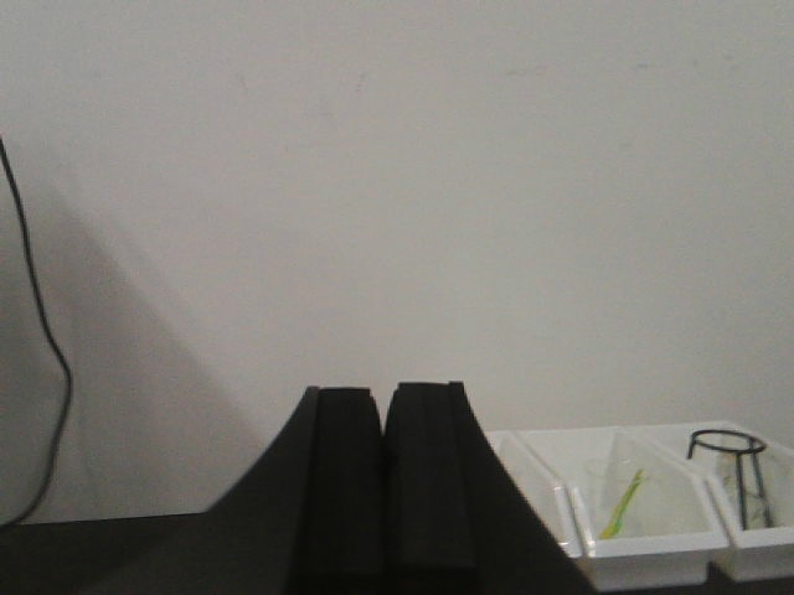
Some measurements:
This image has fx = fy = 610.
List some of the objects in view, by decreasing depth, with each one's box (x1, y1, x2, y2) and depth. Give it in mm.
- black wire stand: [687, 429, 773, 531]; 763 mm
- white plastic bin: [517, 428, 728, 591]; 713 mm
- white plastic bin: [486, 431, 582, 559]; 697 mm
- white plastic bin: [628, 420, 794, 581]; 666 mm

